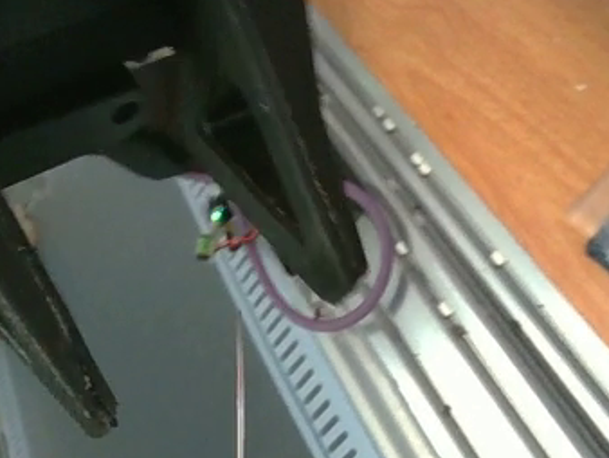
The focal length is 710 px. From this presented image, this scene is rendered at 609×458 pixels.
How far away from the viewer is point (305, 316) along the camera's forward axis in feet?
1.362

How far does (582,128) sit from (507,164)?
0.038m

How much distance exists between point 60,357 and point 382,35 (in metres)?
0.348

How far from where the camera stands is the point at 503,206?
0.350 metres

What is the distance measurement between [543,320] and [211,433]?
0.245 metres

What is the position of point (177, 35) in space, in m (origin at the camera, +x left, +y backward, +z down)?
(0.030, -0.169, -0.045)

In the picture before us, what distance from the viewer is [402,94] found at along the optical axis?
0.408 meters

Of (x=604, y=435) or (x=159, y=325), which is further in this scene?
(x=159, y=325)

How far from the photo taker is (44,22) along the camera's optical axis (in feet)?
0.460

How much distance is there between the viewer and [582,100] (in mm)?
331

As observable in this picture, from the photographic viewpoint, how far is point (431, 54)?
39.8cm

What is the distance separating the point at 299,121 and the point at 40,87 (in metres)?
0.066

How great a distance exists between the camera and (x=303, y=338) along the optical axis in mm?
427

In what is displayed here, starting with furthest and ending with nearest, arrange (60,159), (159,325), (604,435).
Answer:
(159,325) > (604,435) > (60,159)

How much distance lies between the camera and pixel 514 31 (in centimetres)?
36.3

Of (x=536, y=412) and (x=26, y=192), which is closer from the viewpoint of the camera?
(x=536, y=412)

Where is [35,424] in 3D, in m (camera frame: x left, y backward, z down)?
(0.272, -0.677, 0.196)

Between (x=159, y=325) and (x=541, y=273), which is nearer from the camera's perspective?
(x=541, y=273)

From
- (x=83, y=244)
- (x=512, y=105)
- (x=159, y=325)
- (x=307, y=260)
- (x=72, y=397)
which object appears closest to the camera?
(x=72, y=397)

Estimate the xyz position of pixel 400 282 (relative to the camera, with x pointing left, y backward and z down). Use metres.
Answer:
(-0.051, -0.385, 0.029)

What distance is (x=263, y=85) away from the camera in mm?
140

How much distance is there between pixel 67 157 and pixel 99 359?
0.458 m
